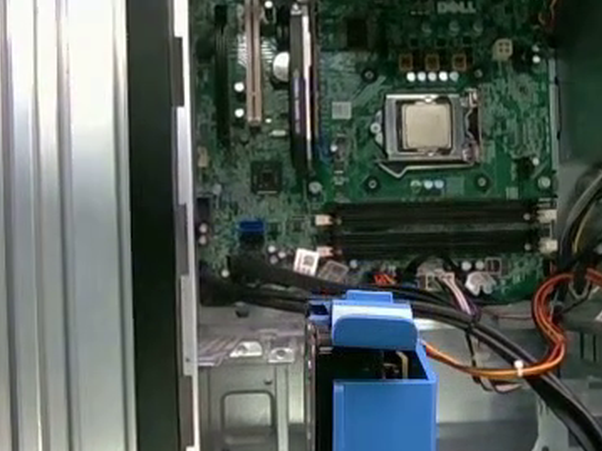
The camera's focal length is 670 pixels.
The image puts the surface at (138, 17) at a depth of thirty centimetres.
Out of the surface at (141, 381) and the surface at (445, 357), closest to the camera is the surface at (141, 381).
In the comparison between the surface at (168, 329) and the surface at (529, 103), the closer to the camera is the surface at (168, 329).
